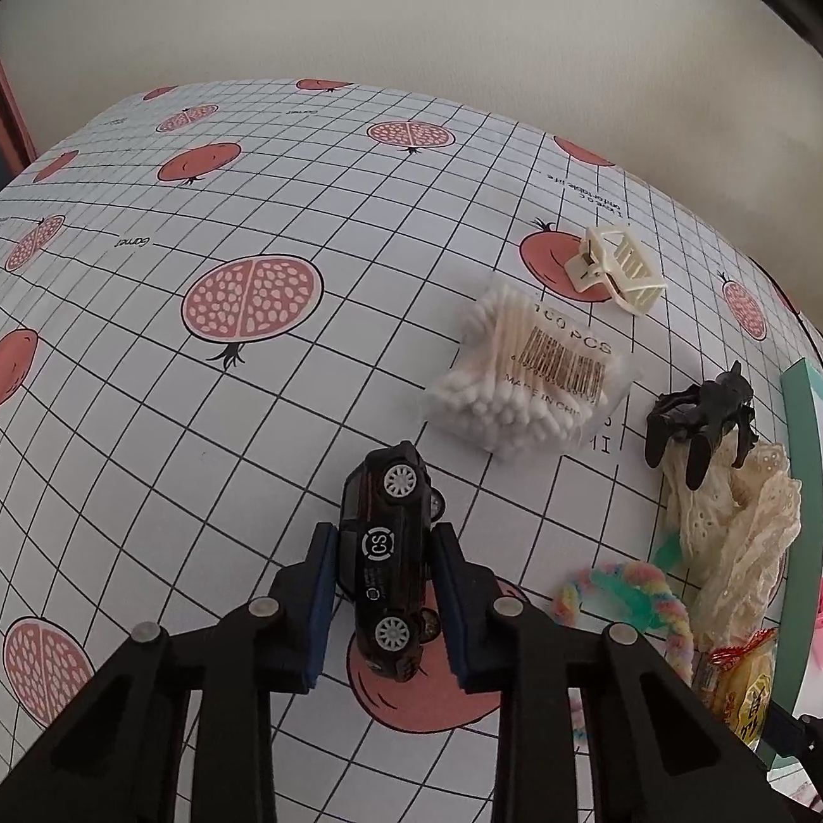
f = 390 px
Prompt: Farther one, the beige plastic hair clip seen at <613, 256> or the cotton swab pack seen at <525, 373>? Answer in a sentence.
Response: Of the beige plastic hair clip seen at <613, 256> and the cotton swab pack seen at <525, 373>, the one sitting further away is the beige plastic hair clip.

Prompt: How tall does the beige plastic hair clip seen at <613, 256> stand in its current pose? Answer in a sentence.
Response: As it sits, the beige plastic hair clip seen at <613, 256> is 28 millimetres tall.

